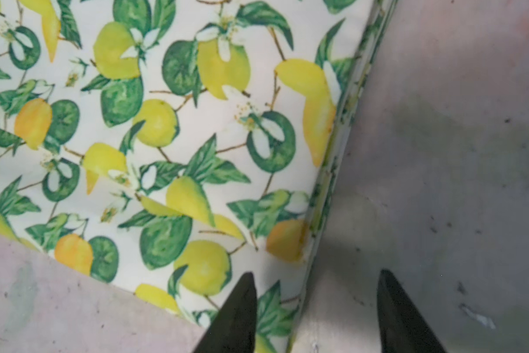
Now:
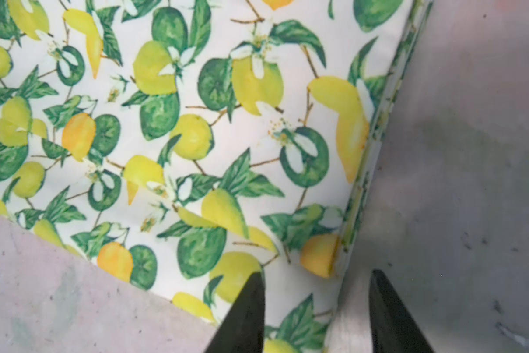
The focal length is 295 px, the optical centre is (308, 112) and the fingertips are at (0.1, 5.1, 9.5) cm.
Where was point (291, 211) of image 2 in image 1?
[257, 197]
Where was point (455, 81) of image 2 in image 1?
[423, 66]
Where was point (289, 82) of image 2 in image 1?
[256, 65]
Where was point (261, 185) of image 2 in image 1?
[227, 171]
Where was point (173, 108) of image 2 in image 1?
[136, 93]
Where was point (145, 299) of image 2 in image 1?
[107, 292]
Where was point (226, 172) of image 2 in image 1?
[192, 159]
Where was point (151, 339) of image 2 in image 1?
[114, 333]
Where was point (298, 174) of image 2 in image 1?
[264, 159]
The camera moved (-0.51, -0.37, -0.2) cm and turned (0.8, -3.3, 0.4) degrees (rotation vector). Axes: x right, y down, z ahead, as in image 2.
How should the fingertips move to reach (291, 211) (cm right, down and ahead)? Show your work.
Match in image 1: (257, 197)
Lens distortion: small
Without the rotation = (257, 197) rotated by (-0.8, 3.3, -0.4) degrees = (275, 201)
Shift in x = 275 - 291 = -16 px
Pixels from centre = 275 - 308 = -33 px
Depth = (focal length * move right - pixels from centre * move ahead) / shift = (295 * (-0.51) - (-33) * (-0.2)) / (-16) = (-150.45 - 6.6) / (-16) = -157.05 / (-16) = 9.8 cm
Right of the camera ~ -0.6 cm
Down from the camera ~ 3.1 cm
From the fingertips = (right, down, depth) - fingertips = (-0.6, 3.1, 9.8) - (0.1, 5.1, 9.5) = (-0.7, -2.0, 0.3) cm
Between the fingers? maybe
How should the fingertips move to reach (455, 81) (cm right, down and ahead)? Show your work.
Match in image 1: (423, 66)
Lens distortion: small, but non-square pixels can throw off triangulation
Depth by eye ~ 10.3 cm
Right of the camera = (x - centre x) * depth / focal length = (455 - 308) * 10.3 / 295 = 5.1 cm
Down from the camera = (y - centre y) * depth / focal length = (81 - 112) * 10.3 / 295 = -1.1 cm
From the fingertips = (right, down, depth) - fingertips = (5.1, -1.1, 10.3) - (0.1, 5.1, 9.5) = (5.0, -6.2, 0.8) cm
Between the fingers? no
